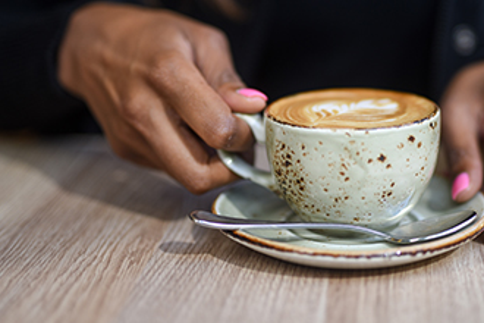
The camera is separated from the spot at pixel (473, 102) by 52.6 cm.
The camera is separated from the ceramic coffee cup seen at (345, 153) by 38.2 cm.
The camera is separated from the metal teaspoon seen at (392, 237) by 39.0 cm.
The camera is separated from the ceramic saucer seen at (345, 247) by 39.6 cm.
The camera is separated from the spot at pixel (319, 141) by 38.3 cm.
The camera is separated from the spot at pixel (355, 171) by 38.7 cm.
